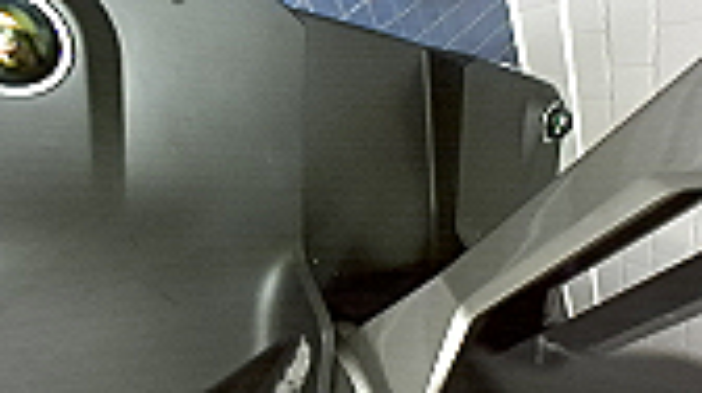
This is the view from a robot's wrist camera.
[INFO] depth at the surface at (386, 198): 15.7 in
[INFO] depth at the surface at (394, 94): 15.6 in
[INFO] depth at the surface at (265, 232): 11.2 in
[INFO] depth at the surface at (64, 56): 7.6 in
